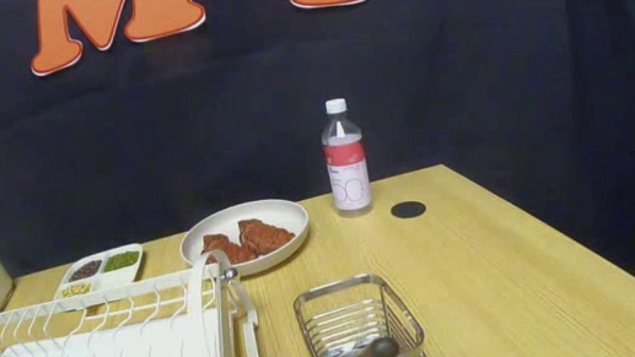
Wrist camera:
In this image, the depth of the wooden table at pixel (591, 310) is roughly 11.3 in.
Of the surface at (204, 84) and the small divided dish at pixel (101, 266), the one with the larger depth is the surface at (204, 84).
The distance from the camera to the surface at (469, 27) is 26.7 in.
